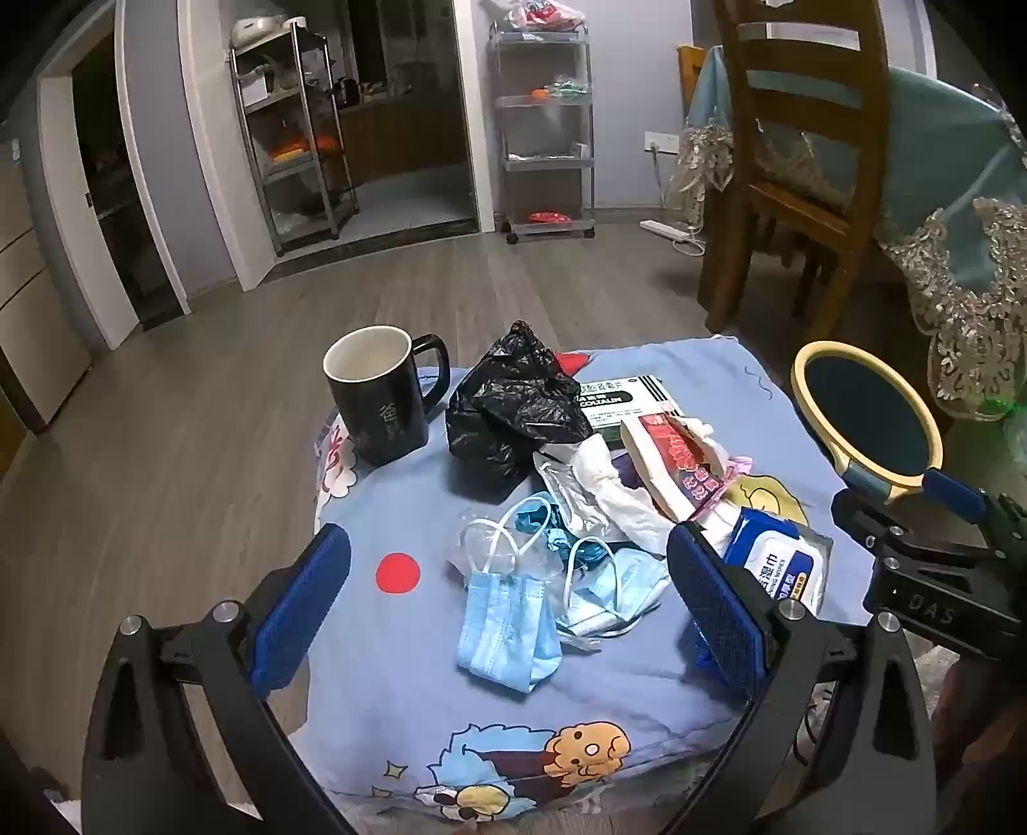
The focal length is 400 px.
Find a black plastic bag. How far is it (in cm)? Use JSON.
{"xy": [513, 411], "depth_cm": 33.3}
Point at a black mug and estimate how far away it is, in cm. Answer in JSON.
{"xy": [381, 395], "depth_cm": 31.1}
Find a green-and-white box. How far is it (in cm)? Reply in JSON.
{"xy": [633, 399], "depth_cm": 38.5}
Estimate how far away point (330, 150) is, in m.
1.580
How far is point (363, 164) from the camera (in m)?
2.588
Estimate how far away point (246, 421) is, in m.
0.811
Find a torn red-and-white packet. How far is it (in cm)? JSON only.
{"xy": [674, 460], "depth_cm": 30.8}
